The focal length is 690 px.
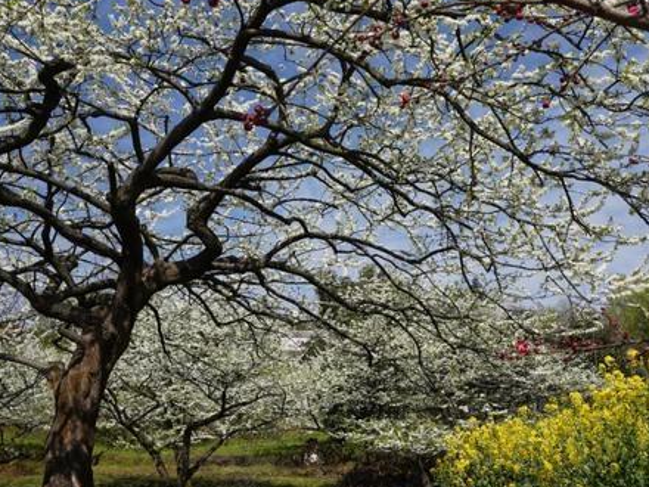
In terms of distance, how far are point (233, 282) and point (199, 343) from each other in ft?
19.8

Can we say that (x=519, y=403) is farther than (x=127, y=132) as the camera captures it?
Yes

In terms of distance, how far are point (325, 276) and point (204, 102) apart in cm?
291

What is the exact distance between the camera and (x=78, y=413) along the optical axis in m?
5.80

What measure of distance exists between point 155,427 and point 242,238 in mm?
9378

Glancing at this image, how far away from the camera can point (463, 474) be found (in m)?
7.91

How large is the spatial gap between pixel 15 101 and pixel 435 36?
12.4ft

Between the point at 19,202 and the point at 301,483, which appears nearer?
the point at 19,202

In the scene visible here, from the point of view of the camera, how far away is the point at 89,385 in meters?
5.85

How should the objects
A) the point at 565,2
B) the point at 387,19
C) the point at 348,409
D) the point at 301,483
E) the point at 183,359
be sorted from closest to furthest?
the point at 565,2
the point at 387,19
the point at 183,359
the point at 348,409
the point at 301,483

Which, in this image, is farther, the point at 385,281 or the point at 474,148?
the point at 385,281

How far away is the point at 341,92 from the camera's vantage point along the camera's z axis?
512 centimetres

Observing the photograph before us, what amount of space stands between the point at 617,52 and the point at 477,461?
206 inches

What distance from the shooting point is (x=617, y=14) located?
1634mm

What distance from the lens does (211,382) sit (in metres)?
13.3

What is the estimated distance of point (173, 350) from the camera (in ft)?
43.3

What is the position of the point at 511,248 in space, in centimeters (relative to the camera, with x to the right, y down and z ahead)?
(177, 5, 651)

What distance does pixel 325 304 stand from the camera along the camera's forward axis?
7.31 metres

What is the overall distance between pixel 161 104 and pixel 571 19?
500 cm

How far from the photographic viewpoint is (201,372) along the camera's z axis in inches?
541

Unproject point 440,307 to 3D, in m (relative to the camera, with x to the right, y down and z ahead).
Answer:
(1.49, 0.82, 8.81)

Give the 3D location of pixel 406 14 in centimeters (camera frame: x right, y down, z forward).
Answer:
(38, -108, 323)

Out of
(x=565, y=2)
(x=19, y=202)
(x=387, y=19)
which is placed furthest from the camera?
(x=19, y=202)
